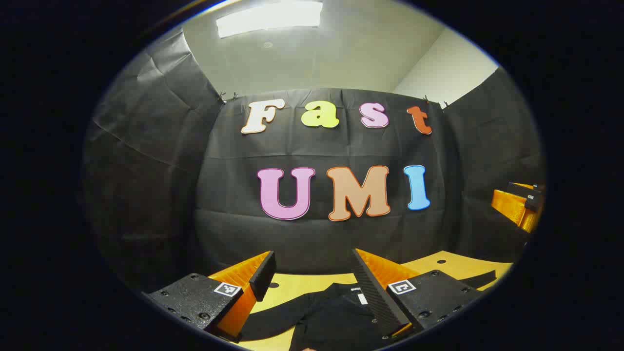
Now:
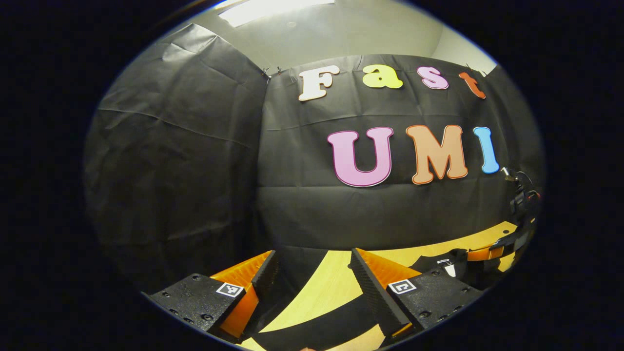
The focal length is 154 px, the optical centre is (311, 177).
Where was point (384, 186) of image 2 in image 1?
[303, 221]
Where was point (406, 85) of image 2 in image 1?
[342, 124]
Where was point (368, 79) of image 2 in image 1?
[306, 117]
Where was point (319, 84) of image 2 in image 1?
[262, 117]
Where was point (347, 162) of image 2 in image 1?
[272, 197]
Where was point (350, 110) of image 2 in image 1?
[281, 148]
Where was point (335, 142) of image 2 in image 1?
[263, 178]
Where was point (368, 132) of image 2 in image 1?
[293, 172]
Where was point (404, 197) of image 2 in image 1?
[322, 231]
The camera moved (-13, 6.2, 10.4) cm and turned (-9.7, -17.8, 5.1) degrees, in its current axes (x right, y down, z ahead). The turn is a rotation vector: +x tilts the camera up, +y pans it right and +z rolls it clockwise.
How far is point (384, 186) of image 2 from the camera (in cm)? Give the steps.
In image 1: (303, 221)
Lens distortion: too large to triangulate
Depth by eye ≈ 60.8 cm
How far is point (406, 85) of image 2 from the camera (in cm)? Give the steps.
In image 1: (342, 124)
Lens distortion: too large to triangulate
Depth by eye ≈ 57.3 cm
